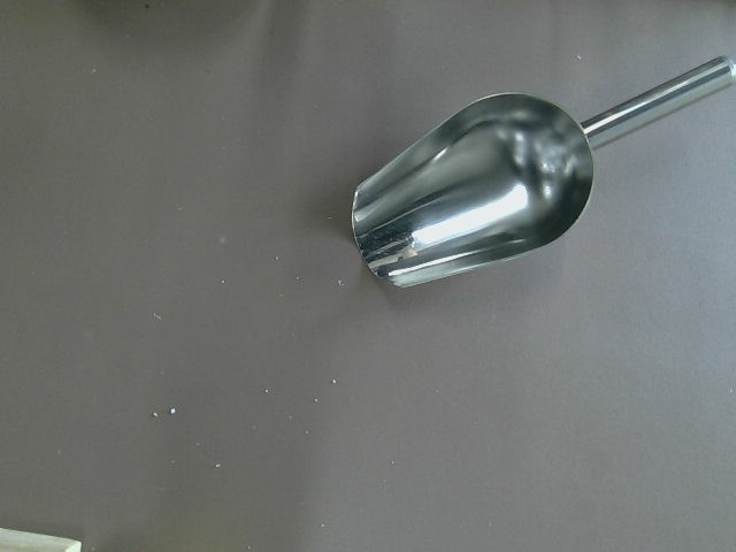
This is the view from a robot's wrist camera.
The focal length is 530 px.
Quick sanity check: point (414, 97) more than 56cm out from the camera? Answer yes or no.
No.
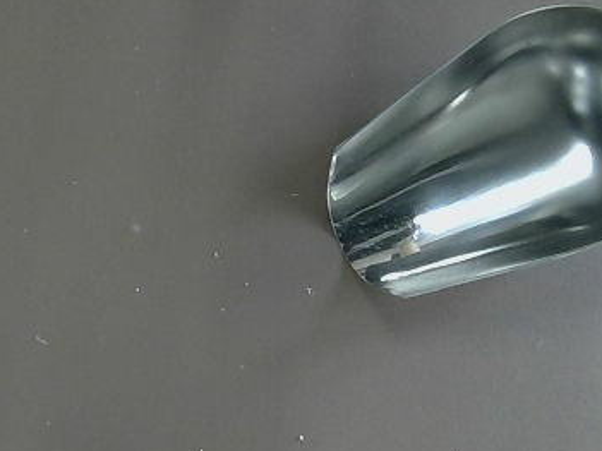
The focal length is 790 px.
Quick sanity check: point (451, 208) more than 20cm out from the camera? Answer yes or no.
Yes.
